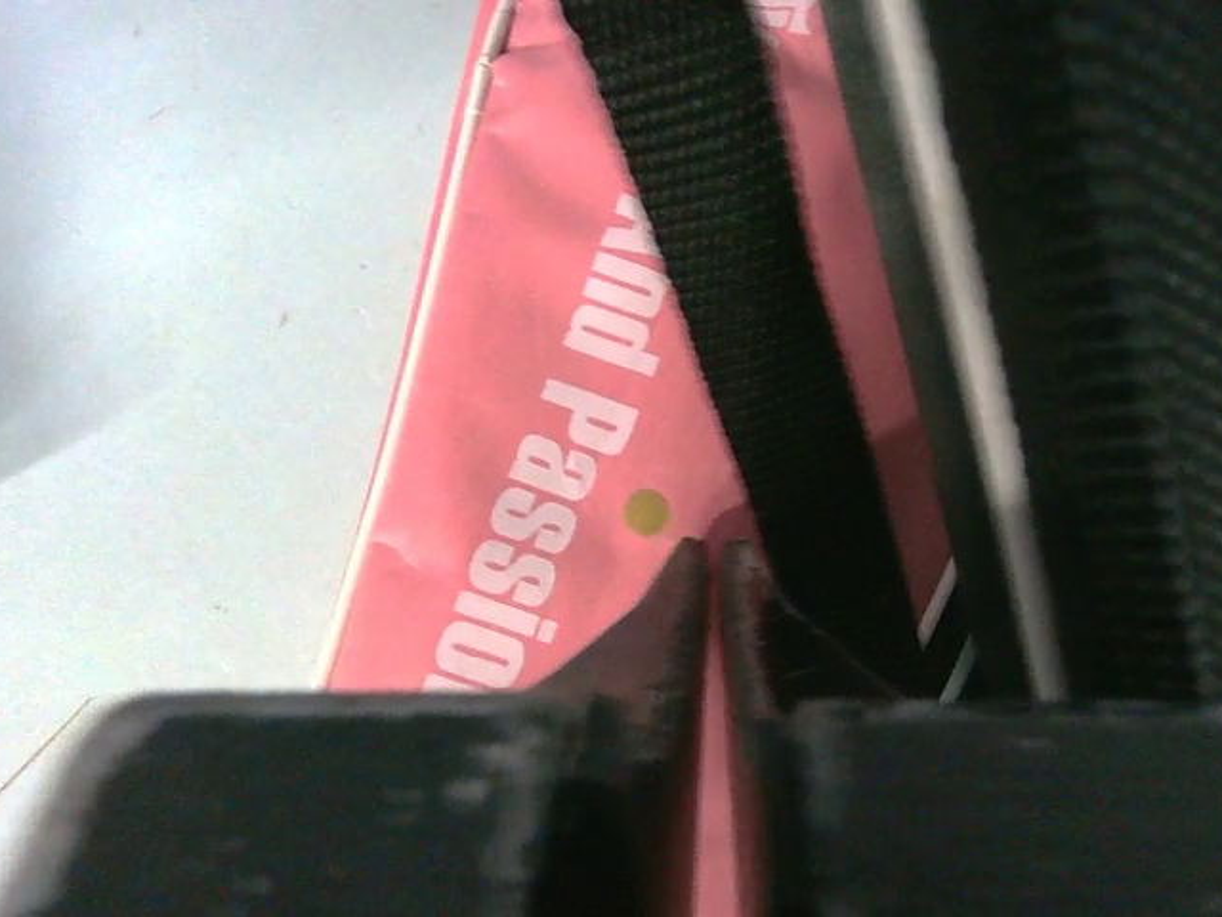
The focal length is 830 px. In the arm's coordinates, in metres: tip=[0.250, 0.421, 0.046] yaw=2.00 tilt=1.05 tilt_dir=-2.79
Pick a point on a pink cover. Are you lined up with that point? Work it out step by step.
Pink cover: at (554, 415)
Spot straight below the gripper: (693, 565)
Gap right in the image ≈ -0.029 m
Gap up in the image ≈ 0.026 m
Image right, in the arm's axes = (cos(yaw), sin(yaw)) = (cos(2.00), sin(2.00)) = (-0.416, 0.909)
Image up, in the arm's axes = (-sin(yaw), cos(yaw)) = (-0.909, -0.416)
Move = gap right × image right + gap up × image up = -0.029 × (-0.416, 0.909) + 0.026 × (-0.909, -0.416) = (-0.012, -0.037) m
New position = tip + move = (0.250, 0.421) + (-0.012, -0.037) = (0.238, 0.384) m
Length of the move = √((-0.012)² + (-0.037)²) = 0.039 m
Lined up (within 0.02 m)? 0.039 ≥ 0.02, so no
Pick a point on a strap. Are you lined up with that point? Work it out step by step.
Strap: at (682, 172)
Spot straight below the gripper: (693, 565)
Gap right in the image ≈ -0.010 m
Gap up in the image ≈ 0.046 m
Image right, in the arm's axes = (cos(yaw), sin(yaw)) = (cos(2.00), sin(2.00)) = (-0.416, 0.909)
Image up, in the arm's axes = (-sin(yaw), cos(yaw)) = (-0.909, -0.416)
Move = gap right × image right + gap up × image up = -0.010 × (-0.416, 0.909) + 0.046 × (-0.909, -0.416) = (-0.038, -0.028) m
New position = tip + move = (0.250, 0.421) + (-0.038, -0.028) = (0.212, 0.393) m
Length of the move = √((-0.038)² + (-0.028)²) = 0.047 m
Lined up (within 0.02 m)? 0.047 ≥ 0.02, so no
